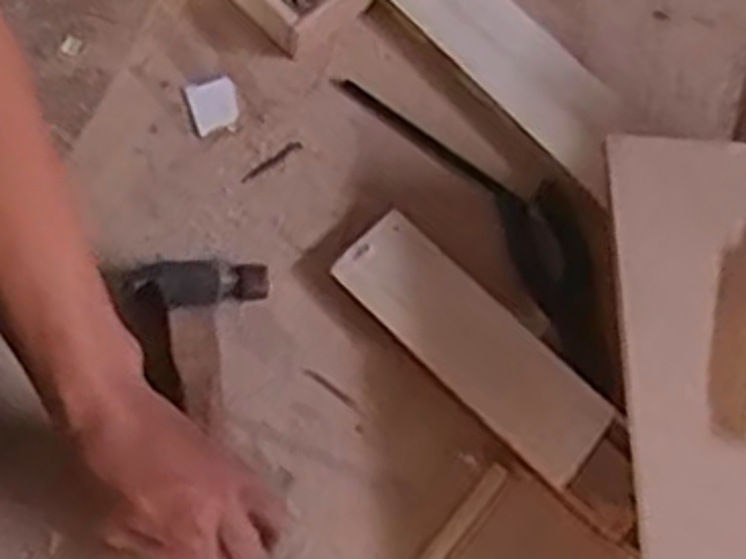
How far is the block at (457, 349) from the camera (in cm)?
73.5
